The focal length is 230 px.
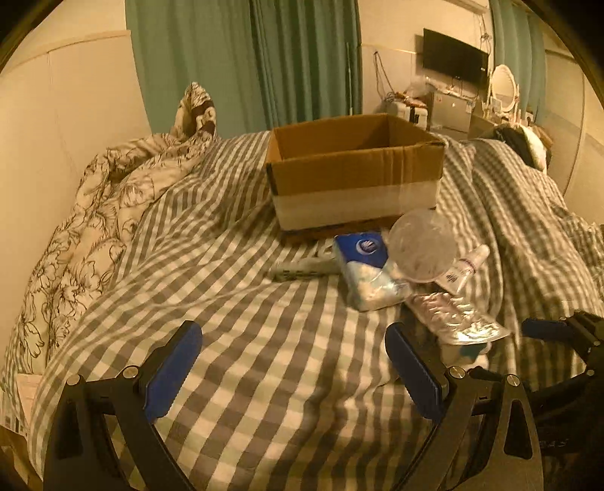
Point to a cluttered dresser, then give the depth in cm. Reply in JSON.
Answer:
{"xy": [453, 106], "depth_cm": 123.3}

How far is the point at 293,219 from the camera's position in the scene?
0.275m

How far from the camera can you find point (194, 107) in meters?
0.447

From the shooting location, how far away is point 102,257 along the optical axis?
274 millimetres

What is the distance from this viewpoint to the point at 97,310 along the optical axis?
14.3 cm

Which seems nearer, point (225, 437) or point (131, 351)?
point (225, 437)

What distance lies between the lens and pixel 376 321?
0.568ft

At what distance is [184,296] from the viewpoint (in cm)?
19.1

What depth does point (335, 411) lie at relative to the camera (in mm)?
112

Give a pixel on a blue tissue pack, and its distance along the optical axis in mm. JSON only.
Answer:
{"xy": [368, 272], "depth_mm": 186}

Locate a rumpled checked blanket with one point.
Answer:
(529, 212)

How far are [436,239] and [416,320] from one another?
71 millimetres

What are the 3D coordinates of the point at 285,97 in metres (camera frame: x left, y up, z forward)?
(0.074, 1.523, 1.815)

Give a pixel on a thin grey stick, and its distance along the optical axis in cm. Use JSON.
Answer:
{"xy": [302, 268], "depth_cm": 24.0}

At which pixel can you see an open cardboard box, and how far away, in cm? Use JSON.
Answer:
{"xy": [355, 170], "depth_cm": 23.0}

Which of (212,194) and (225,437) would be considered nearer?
(225,437)

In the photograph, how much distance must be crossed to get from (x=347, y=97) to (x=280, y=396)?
7.774 ft

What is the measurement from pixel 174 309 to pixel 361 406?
15.1cm

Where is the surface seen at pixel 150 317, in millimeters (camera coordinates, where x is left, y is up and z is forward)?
(103, -42, 142)

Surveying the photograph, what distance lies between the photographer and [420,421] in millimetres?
121

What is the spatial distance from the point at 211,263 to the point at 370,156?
0.200m

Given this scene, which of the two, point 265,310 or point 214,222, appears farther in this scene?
point 214,222

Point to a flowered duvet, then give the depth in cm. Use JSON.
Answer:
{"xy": [98, 212], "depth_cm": 33.9}
